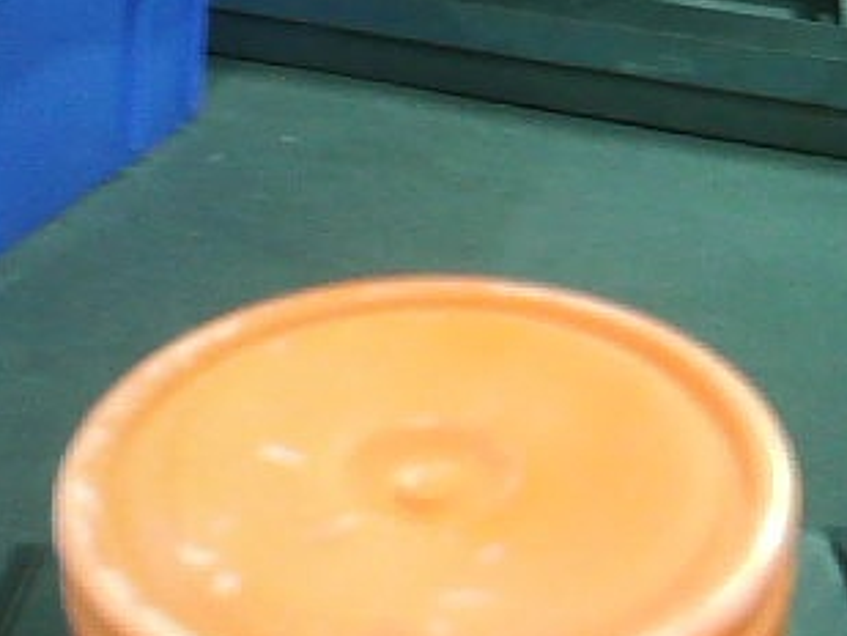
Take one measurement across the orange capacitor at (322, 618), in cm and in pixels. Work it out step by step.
Physical size: about 4.0 cm
Edges: (69, 618), (788, 618)
Size in the image = 788 - 69 = 719 px
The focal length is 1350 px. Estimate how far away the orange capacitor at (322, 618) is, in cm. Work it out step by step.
Depth = focal length * physical size / size in the image = 1350 * 4.0 / 719 = 7.5 cm
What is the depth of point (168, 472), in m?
0.081
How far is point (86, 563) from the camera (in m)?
0.075
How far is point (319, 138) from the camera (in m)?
1.007
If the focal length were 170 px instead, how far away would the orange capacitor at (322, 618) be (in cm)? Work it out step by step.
Depth = focal length * physical size / size in the image = 170 * 4.0 / 719 = 0.9 cm
